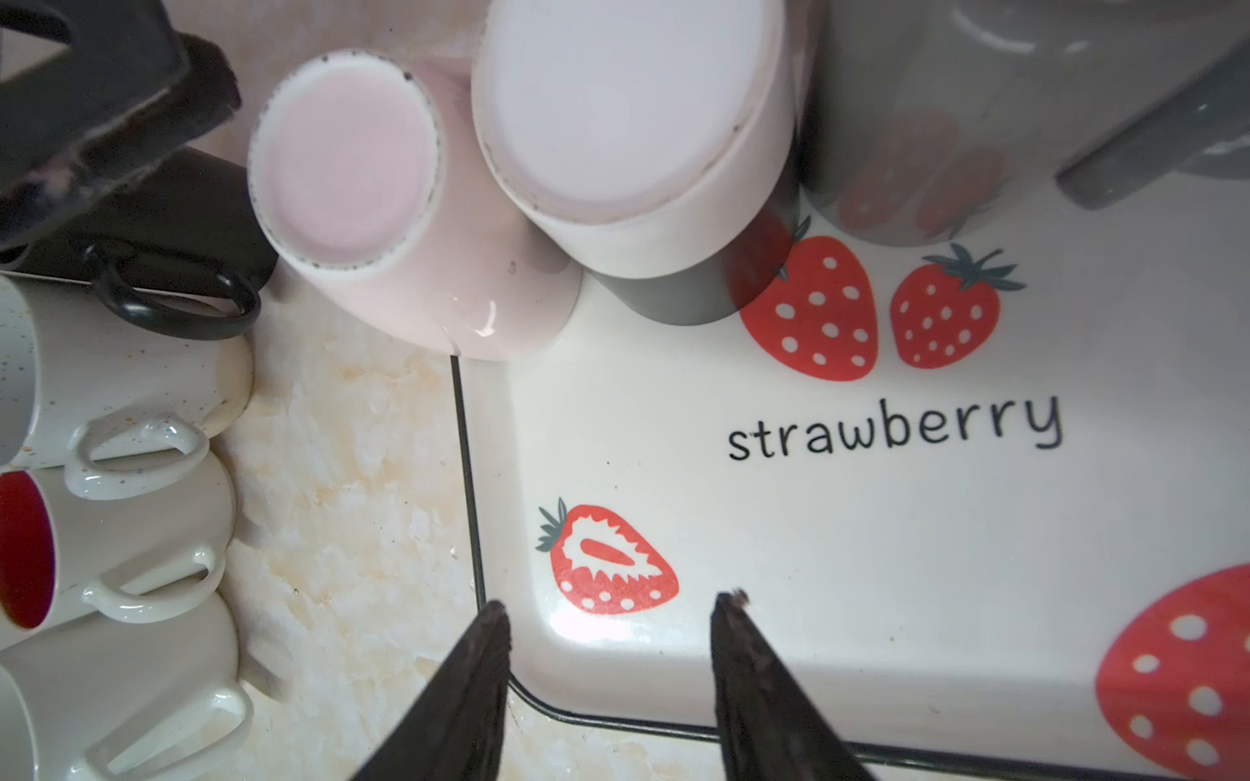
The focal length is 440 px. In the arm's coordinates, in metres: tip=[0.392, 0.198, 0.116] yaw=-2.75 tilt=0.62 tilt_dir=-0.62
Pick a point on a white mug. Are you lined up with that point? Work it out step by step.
White mug: at (111, 690)
Spot straight below the gripper: (685, 508)
Gap right in the picture: about -0.298 m
Gap up in the picture: about -0.101 m
Picture right, in the arm's axes = (cos(yaw), sin(yaw)) = (cos(-2.75), sin(-2.75)) = (-0.924, -0.382)
Picture up, in the arm's axes = (-sin(yaw), cos(yaw)) = (0.382, -0.924)
Move = gap right * picture right + gap up * picture up = -0.298 * (-0.924, -0.382) + (-0.101) * (0.382, -0.924) = (0.237, 0.207) m
New position = tip + move = (0.392, 0.198) + (0.237, 0.207) = (0.629, 0.405) m
Length of the move = sqrt(0.237^2 + 0.207^2) = 0.315 m
Lined up (within 0.02 m)? 0.315 >= 0.02, so no
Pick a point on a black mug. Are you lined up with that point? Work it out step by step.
Black mug: at (171, 234)
Spot straight below the gripper: (685, 508)
Gap right in the picture: about -0.253 m
Gap up in the picture: about 0.124 m
Picture right, in the arm's axes = (cos(yaw), sin(yaw)) = (cos(-2.75), sin(-2.75)) = (-0.924, -0.382)
Picture up, in the arm's axes = (-sin(yaw), cos(yaw)) = (0.382, -0.924)
Move = gap right * picture right + gap up * picture up = -0.253 * (-0.924, -0.382) + 0.124 * (0.382, -0.924) = (0.281, -0.018) m
New position = tip + move = (0.392, 0.198) + (0.281, -0.018) = (0.673, 0.180) m
Length of the move = sqrt(0.281^2 + (-0.018)^2) = 0.282 m
Lined up (within 0.02 m)? 0.282 >= 0.02, so no
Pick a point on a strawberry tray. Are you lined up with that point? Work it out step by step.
Strawberry tray: at (944, 451)
Spot straight below the gripper: (685, 508)
Gap right in the picture: about 0.092 m
Gap up in the picture: about 0.027 m
Picture right, in the arm's axes = (cos(yaw), sin(yaw)) = (cos(-2.75), sin(-2.75)) = (-0.924, -0.382)
Picture up, in the arm's axes = (-sin(yaw), cos(yaw)) = (0.382, -0.924)
Move = gap right * picture right + gap up * picture up = 0.092 * (-0.924, -0.382) + 0.027 * (0.382, -0.924) = (-0.075, -0.060) m
New position = tip + move = (0.392, 0.198) + (-0.075, -0.060) = (0.317, 0.138) m
Length of the move = sqrt((-0.075)^2 + (-0.060)^2) = 0.096 m
Lined up (within 0.02 m)? 0.096 >= 0.02, so no
